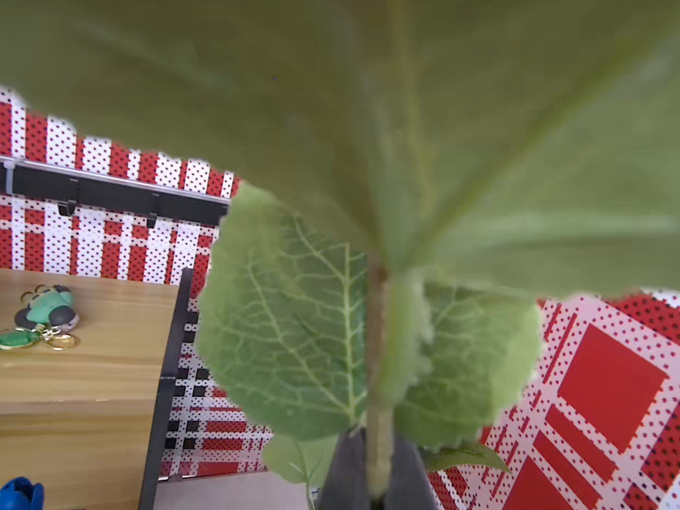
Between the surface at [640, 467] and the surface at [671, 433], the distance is 4 centimetres.
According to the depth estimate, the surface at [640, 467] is 27 centimetres from the camera.
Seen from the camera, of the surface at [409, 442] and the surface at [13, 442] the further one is the surface at [13, 442].
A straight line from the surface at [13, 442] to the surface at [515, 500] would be 56 centimetres long.
